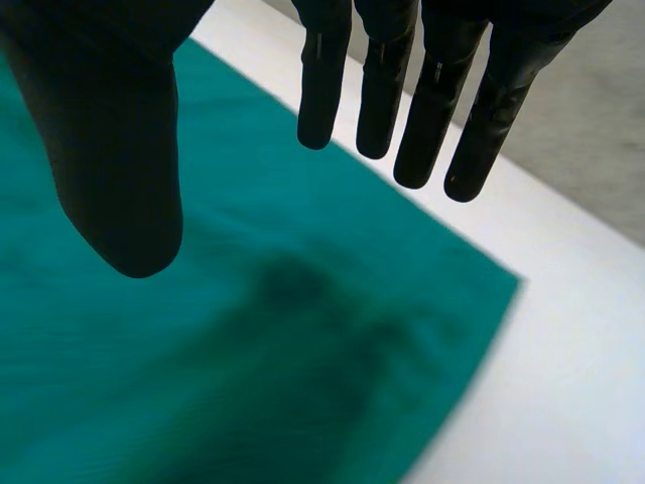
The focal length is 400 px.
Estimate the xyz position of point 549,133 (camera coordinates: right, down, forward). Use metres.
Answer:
(0.356, -0.162, 0.608)

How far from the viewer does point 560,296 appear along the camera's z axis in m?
0.45

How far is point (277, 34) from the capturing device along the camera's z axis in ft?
2.24

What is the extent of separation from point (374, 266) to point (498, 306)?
0.461ft

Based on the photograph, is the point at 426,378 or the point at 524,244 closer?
the point at 426,378

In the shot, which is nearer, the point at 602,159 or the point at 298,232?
the point at 298,232

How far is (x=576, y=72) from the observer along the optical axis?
56.3 cm

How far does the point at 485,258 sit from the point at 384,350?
19.3 cm

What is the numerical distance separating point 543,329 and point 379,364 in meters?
0.20

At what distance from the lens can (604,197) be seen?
599 millimetres

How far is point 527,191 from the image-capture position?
1.952ft

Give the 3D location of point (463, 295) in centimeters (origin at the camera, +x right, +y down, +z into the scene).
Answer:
(14.9, 5.9, 41.1)

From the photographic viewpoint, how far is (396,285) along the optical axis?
39.2 cm

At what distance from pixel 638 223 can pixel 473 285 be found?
359mm

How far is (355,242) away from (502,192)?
0.28 meters

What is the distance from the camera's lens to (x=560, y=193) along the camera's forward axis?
24.70 inches

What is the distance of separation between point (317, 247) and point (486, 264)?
0.660ft

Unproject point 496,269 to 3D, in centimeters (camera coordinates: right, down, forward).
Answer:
(20.2, 3.5, 45.1)

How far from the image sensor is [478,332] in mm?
386

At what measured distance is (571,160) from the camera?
1.986 ft

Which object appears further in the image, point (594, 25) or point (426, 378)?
point (594, 25)
